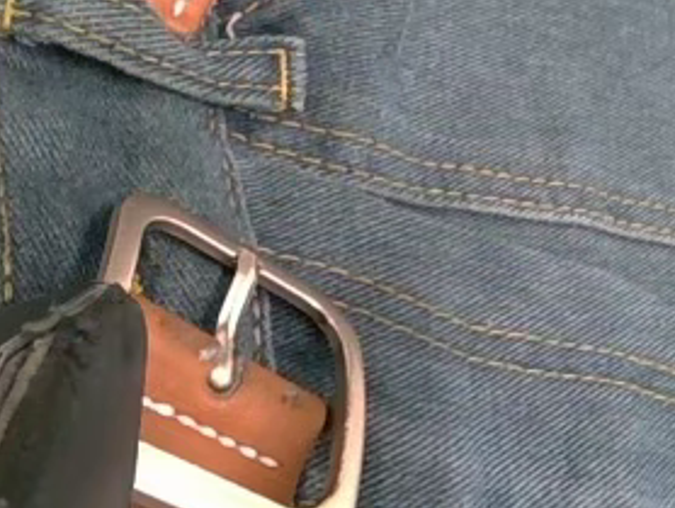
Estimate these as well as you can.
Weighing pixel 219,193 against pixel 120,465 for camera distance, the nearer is pixel 120,465.
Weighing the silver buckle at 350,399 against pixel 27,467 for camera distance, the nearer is pixel 27,467.
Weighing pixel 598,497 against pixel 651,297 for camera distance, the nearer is pixel 598,497.
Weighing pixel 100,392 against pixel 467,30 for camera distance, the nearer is pixel 100,392.
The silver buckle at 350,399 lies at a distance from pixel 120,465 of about 4.4 centimeters.
